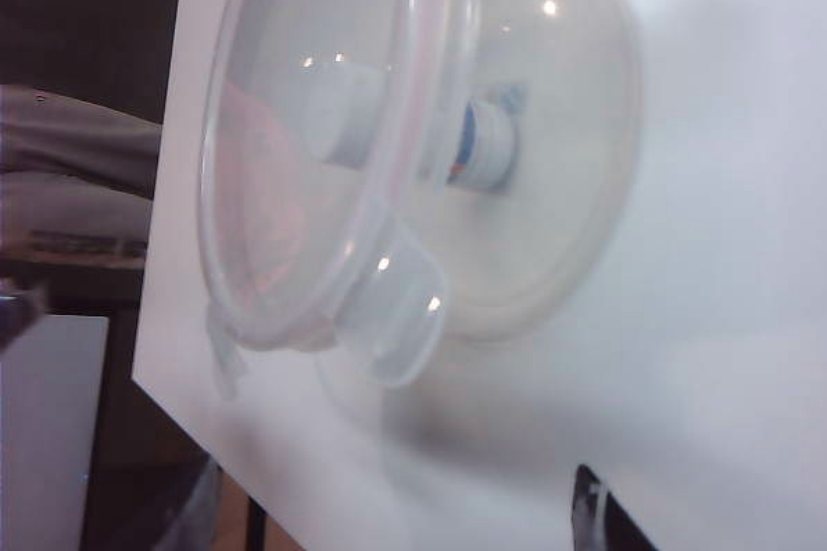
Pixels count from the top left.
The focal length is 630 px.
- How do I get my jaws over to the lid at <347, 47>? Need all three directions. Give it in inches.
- Left 1.1 inches, then up 0.9 inches, then forward 5.3 inches.
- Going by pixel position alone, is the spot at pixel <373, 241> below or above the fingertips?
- Above.
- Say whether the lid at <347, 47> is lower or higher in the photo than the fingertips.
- Higher.
